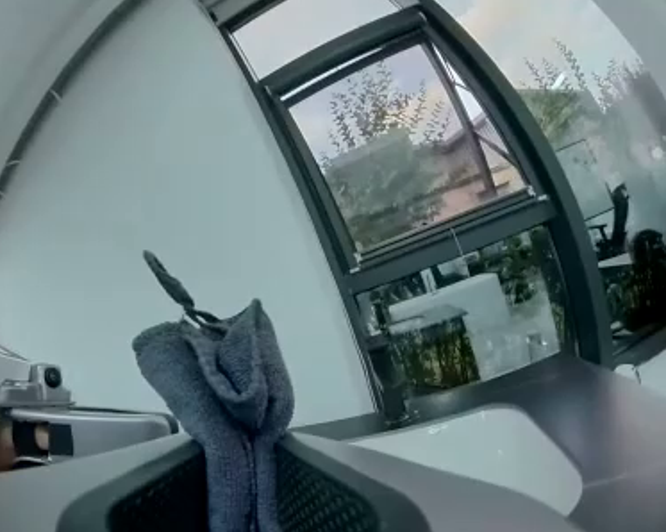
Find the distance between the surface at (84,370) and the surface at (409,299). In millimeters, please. Roughly 1444 mm
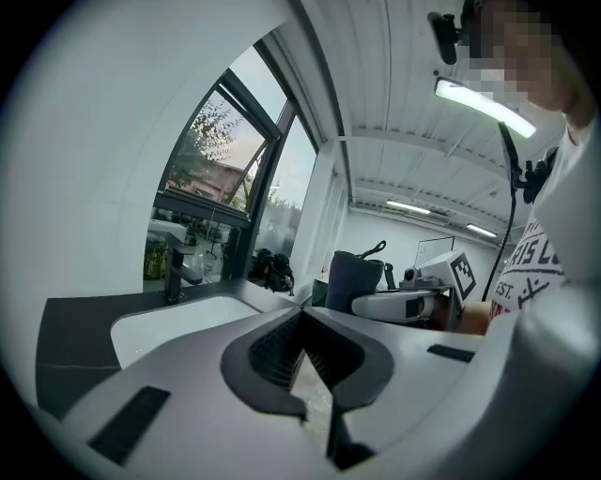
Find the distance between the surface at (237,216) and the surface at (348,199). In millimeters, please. Roughly 3833 mm
